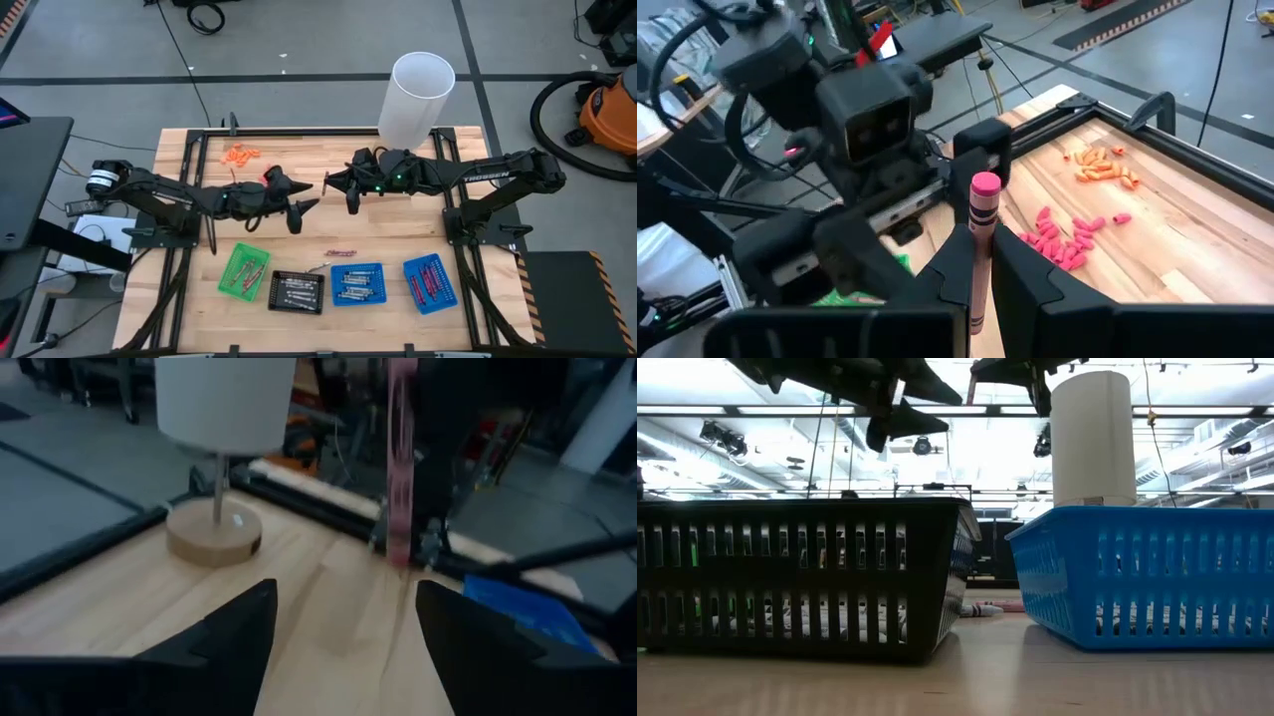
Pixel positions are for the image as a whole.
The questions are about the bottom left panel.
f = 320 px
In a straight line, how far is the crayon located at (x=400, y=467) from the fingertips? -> 1.8 in.
